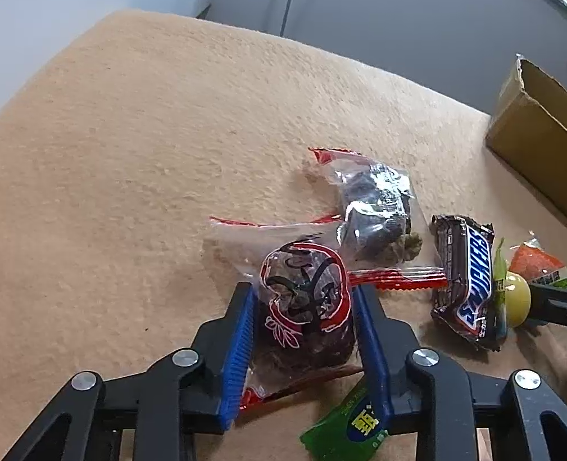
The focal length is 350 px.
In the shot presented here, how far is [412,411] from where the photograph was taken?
0.066 meters

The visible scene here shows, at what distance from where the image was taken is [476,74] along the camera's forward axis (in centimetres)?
62.8

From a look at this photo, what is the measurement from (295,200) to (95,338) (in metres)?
0.109

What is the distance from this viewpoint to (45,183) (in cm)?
13.4

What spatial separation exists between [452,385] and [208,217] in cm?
11.6

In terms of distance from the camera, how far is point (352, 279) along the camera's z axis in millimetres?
141

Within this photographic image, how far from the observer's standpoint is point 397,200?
14.9cm

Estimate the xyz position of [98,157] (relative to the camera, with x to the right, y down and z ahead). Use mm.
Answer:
(-92, -34, 151)

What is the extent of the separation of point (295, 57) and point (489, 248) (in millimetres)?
199

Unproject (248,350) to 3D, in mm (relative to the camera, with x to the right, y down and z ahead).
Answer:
(-11, 36, 99)

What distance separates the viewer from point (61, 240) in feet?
0.403

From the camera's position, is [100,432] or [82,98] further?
[82,98]

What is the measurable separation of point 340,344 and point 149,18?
28.6 cm

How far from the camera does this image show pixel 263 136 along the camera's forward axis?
7.38 inches

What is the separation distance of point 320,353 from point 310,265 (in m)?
0.029

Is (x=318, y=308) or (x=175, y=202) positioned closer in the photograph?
(x=318, y=308)

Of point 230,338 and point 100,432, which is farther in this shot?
point 230,338

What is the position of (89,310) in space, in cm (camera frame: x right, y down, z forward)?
(-7.2, 3.1, 11.2)

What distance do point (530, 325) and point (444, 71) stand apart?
0.663 metres

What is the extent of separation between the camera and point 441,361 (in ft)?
0.240

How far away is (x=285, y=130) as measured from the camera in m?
0.195

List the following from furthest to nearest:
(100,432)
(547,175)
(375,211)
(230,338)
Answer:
(547,175) > (375,211) > (230,338) > (100,432)

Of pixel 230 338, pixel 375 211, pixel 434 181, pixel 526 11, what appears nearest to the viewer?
pixel 230 338
